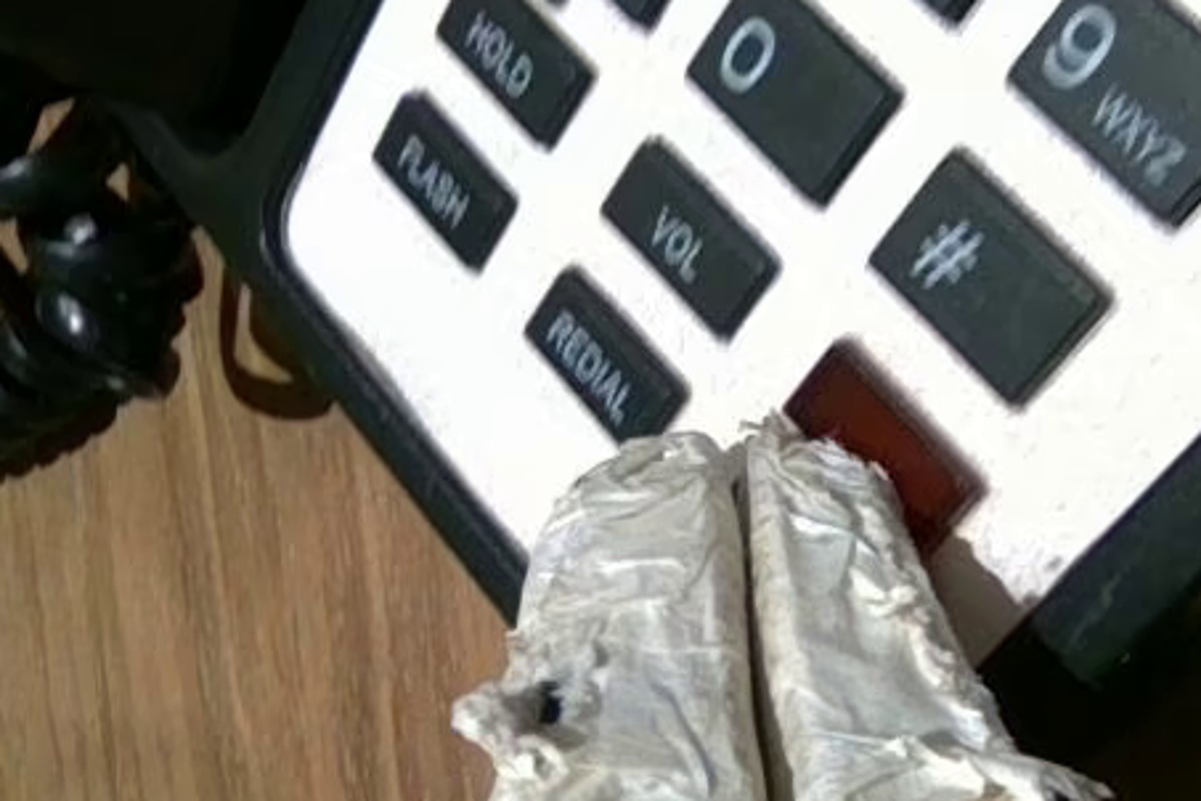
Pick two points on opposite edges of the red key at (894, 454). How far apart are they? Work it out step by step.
Actual size ≈ 1.5 cm
Edges: (812, 370), (960, 522)
Apparent size = √((960 − 812)² + (522 − 370)²) = 212 px
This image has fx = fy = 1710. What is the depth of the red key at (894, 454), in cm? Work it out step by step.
Distance from the camera = focal length × actual size / apparent size = 1710 × 1.5 / 212 = 12.1 cm
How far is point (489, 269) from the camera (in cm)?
14.3
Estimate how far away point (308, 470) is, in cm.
20.6
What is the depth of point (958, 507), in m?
0.118
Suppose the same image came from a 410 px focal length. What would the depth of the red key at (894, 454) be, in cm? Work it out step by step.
Distance from the camera = focal length × actual size / apparent size = 410 × 1.5 / 212 = 2.9 cm
